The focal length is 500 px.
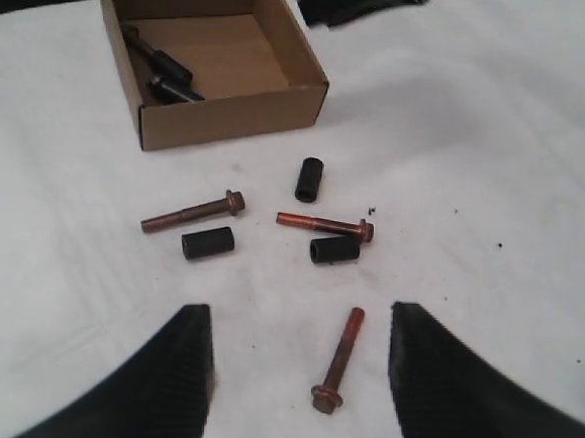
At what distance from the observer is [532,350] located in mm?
366

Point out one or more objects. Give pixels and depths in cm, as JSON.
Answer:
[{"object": "cardboard box", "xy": [236, 116], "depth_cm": 38.3}]

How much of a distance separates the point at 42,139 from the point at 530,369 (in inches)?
15.25

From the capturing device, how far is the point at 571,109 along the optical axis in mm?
529

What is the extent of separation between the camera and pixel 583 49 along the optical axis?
596 mm

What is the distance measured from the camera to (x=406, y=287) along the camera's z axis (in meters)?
0.37

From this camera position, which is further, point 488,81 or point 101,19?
point 488,81

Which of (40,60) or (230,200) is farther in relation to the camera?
(40,60)

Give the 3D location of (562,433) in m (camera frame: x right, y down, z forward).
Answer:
(0.036, 0.028, 0.067)

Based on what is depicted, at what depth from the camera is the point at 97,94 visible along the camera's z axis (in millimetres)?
399

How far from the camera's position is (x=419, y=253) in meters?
0.39

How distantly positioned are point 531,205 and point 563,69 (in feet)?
0.73

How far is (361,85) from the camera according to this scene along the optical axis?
1.566 feet

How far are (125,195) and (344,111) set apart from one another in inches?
8.19

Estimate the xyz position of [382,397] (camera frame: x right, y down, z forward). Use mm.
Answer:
(58, 114, 324)

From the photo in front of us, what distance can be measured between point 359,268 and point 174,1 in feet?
0.95

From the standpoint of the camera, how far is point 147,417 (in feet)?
0.24

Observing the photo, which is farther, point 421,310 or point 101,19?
point 101,19
